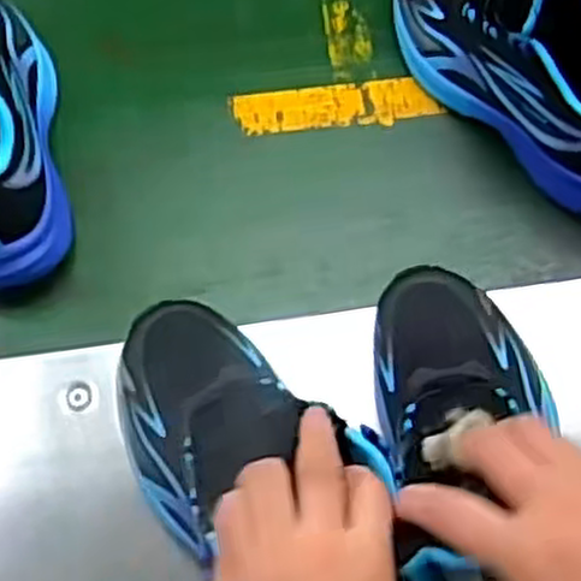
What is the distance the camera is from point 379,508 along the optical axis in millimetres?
397

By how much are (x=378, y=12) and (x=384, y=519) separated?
42.4 centimetres

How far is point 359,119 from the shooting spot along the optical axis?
25.61 inches

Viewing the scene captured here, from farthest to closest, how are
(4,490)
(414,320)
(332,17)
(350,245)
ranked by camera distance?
(332,17), (350,245), (4,490), (414,320)

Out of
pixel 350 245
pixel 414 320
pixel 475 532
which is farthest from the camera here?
pixel 350 245

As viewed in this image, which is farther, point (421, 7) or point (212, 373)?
point (421, 7)

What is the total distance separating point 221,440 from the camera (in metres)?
0.457

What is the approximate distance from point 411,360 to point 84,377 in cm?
20.3

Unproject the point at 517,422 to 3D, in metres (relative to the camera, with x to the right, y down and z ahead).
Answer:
(0.099, 0.057, 0.387)

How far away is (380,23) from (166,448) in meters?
0.367

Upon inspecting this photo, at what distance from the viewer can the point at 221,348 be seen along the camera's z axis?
50.1 centimetres

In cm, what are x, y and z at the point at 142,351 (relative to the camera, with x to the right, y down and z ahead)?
(-8.0, 3.3, 51.1)

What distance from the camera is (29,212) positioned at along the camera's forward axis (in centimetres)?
57.8

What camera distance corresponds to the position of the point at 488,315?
1.621 ft

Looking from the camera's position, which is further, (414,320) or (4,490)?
(4,490)

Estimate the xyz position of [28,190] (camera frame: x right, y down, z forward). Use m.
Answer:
(-0.161, -0.063, 0.574)

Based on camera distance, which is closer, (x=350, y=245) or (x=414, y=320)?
(x=414, y=320)

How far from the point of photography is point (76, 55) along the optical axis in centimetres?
73.7

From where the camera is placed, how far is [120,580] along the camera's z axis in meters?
0.513

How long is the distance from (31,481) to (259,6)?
1.296ft

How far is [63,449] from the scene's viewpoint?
0.546 metres

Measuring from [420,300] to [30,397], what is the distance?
0.241m

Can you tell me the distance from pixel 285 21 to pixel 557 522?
18.78 inches
